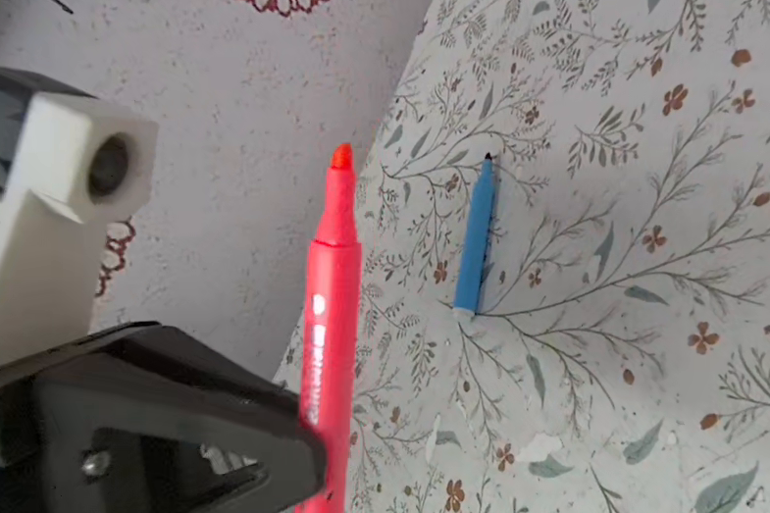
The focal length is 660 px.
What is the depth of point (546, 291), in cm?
39.4
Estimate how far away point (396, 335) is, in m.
0.52
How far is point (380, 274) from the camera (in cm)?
58.0
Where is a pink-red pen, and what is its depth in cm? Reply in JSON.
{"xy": [333, 286], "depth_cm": 17.8}
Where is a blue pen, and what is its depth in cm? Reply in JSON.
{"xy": [470, 279], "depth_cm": 44.7}
